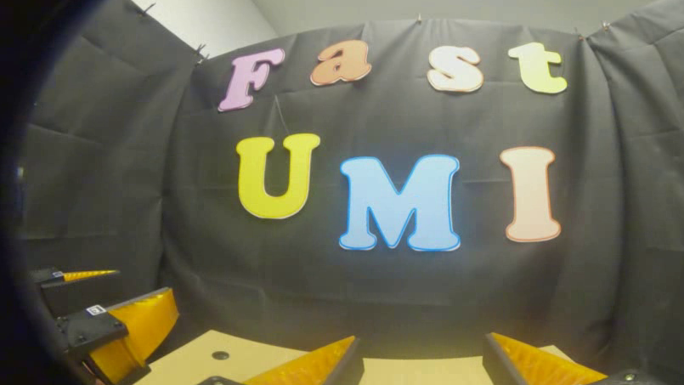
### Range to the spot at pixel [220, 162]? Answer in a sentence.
The distance between the lens and the spot at pixel [220, 162] is 89.9cm.

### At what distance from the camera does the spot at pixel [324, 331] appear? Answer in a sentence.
The spot at pixel [324, 331] lies at roughly 70.9cm from the camera.

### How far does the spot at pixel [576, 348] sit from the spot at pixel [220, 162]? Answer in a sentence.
The direct distance between the spot at pixel [220, 162] and the spot at pixel [576, 348] works out to 133.9cm.

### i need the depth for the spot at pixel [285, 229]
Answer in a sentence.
The distance between the lens and the spot at pixel [285, 229] is 79.3cm.

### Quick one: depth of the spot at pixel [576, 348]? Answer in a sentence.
The spot at pixel [576, 348] has a depth from the camera of 48.2cm.

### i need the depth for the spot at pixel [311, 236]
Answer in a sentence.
The photo places the spot at pixel [311, 236] at a depth of 76.9cm.

